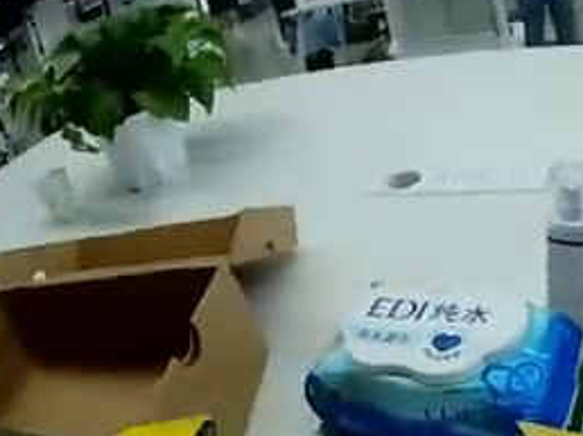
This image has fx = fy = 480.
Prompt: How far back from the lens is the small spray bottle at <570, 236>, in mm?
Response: About 241 mm

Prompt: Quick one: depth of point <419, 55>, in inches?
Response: About 73.3 in

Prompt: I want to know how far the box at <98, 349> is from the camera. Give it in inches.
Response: About 16.4 in

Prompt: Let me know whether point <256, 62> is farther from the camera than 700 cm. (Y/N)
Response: N

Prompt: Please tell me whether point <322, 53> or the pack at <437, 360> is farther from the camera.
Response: Point <322, 53>

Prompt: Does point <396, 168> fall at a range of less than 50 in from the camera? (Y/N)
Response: Y

